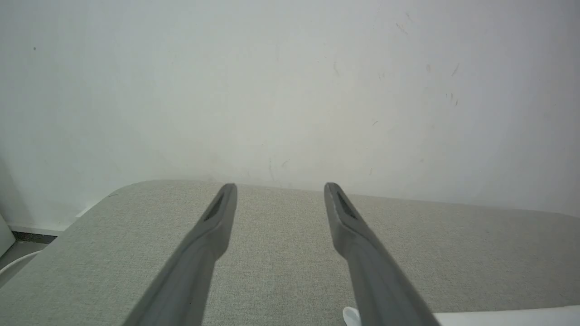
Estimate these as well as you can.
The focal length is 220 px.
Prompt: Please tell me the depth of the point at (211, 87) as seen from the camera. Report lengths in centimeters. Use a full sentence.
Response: The point at (211, 87) appears at a camera distance of 49.1 cm.

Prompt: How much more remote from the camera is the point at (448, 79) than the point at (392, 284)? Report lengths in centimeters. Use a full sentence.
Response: The additional distance from the camera to the point at (448, 79), beyond the point at (392, 284), is 42.4 cm.

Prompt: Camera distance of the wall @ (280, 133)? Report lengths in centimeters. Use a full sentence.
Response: The picture puts the wall @ (280, 133) at a depth of 54.0 cm.

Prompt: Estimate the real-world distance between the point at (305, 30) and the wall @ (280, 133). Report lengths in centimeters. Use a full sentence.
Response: The actual distance between the point at (305, 30) and the wall @ (280, 133) is close to 22.6 cm.

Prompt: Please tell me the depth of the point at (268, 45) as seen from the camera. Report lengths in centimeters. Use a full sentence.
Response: From where the picture was taken, the point at (268, 45) is about 45.3 cm away.

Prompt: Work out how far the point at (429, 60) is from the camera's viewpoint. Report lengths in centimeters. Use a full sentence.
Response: The camera sees the point at (429, 60) at a depth of 46.4 cm.

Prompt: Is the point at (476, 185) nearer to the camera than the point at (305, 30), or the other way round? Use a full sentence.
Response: In this photo, of the point at (305, 30) and the point at (476, 185), the one closer to the camera is the point at (305, 30).

